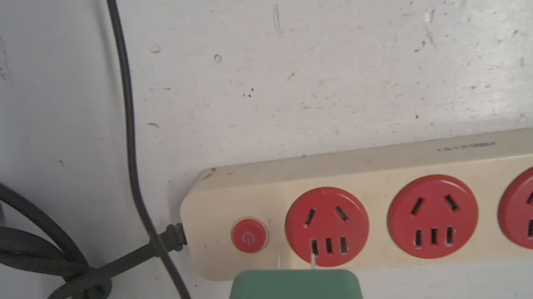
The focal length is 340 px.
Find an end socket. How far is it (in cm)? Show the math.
Position in the image: (326, 226)
Endpoints: (287, 213), (367, 239)
Span in pixels = sqrt((367 - 287)**2 + (239 - 213)**2) = 84 px
Physical span ~ 3.6 cm
Depth = focal length * physical span / span in pixels = 340 * 3.6 / 84 = 14.6 cm
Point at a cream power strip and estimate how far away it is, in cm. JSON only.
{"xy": [382, 167], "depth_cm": 14.3}
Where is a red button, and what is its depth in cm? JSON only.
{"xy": [249, 237], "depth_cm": 15.2}
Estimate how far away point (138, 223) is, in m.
0.20
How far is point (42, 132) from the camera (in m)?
0.18
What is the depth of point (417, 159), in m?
0.15
